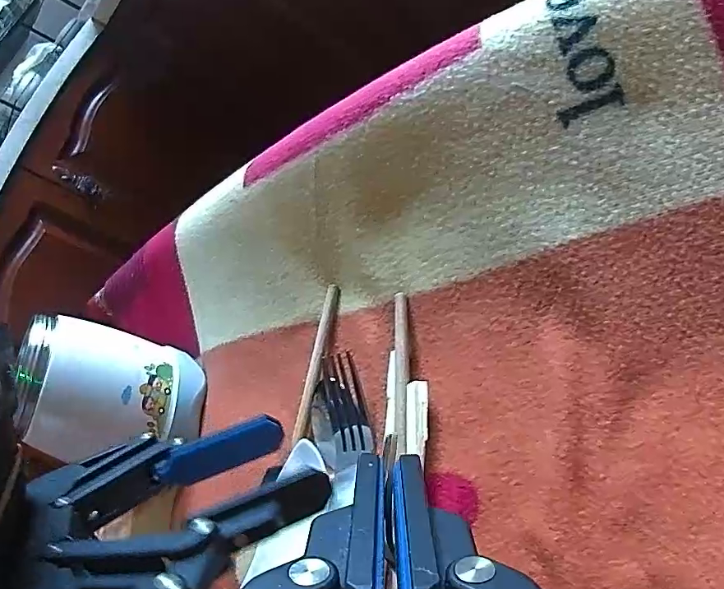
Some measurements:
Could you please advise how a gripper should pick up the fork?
It would be best to grip the fork gently by its handle, keeping clear of the tines and the nearby utensils.
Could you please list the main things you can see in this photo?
I can see a fork, wooden chopsticks, a white cup-like container with a cartoon print, a colourful cloth, black and blue gripper parts, and dark wooden furniture.
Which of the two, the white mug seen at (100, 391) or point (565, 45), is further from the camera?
the white mug seen at (100, 391)
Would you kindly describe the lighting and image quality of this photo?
The cloth is fairly well lit while the wooden furniture behind it is quite dark, and the picture looks a little soft and grainy.
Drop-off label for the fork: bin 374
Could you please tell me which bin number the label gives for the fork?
Bin 374
